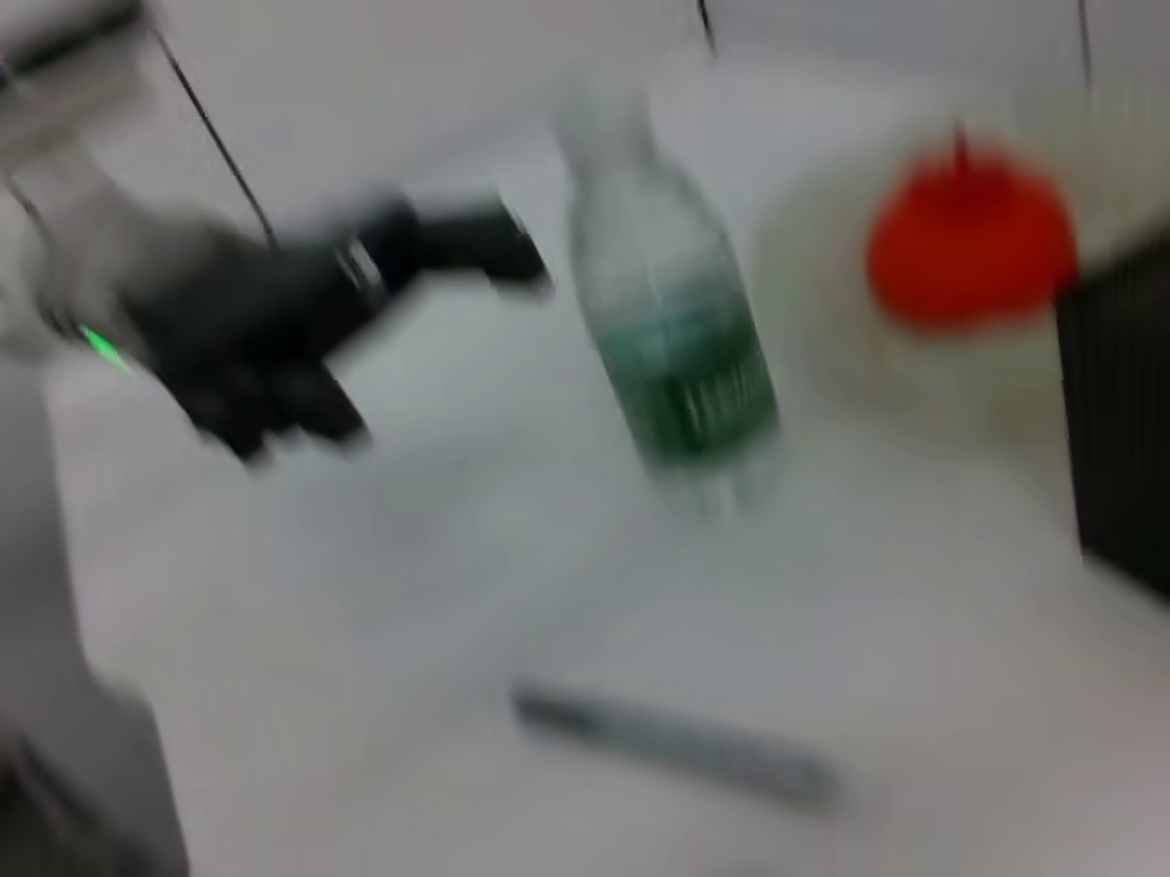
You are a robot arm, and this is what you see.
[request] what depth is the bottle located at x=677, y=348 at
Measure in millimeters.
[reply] 387 mm.
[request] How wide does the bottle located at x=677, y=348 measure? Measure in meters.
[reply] 0.057 m.
